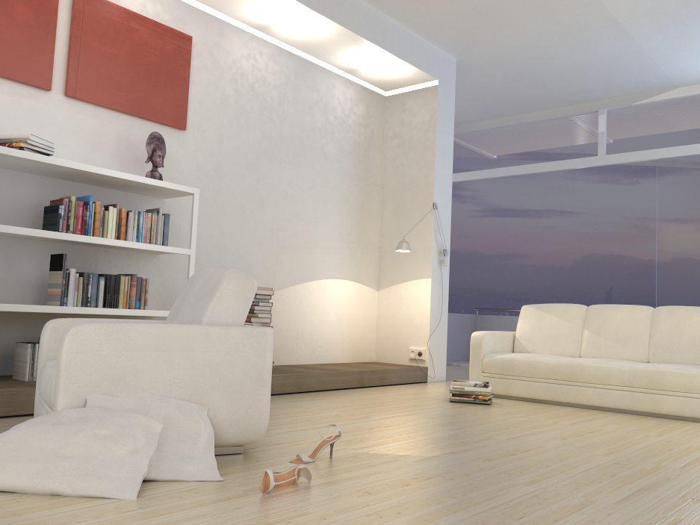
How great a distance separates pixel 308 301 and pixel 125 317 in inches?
78.4

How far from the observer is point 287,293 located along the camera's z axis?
6.34 meters

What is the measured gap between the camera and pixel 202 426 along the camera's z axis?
2732 millimetres

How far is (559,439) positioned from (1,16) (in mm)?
4389

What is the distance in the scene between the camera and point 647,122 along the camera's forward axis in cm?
907

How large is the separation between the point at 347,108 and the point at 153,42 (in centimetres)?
238

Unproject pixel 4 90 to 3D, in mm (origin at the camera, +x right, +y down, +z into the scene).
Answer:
(-2281, -1134, 4412)

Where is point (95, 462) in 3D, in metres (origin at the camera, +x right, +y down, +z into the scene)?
(-0.88, 0.70, 2.32)

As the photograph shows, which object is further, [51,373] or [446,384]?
[446,384]

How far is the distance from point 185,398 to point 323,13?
406 cm

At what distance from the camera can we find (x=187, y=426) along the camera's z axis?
2.70m

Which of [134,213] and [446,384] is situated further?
[446,384]

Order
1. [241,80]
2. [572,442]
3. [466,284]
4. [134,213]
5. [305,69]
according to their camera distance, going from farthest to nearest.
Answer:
[466,284], [305,69], [241,80], [134,213], [572,442]

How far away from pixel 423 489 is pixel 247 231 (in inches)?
151

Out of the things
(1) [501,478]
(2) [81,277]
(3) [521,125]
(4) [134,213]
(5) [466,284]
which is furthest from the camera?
(5) [466,284]

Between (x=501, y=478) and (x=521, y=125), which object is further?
(x=521, y=125)

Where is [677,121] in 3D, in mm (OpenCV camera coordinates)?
(4466, -1923, 8944)

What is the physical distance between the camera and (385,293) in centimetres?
733

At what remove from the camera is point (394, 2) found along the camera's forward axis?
6.17 m

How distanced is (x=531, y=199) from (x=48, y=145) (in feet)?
35.3

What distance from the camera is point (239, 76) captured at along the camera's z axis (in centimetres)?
594

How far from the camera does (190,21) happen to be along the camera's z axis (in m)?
5.55

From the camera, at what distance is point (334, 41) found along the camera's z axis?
628 centimetres
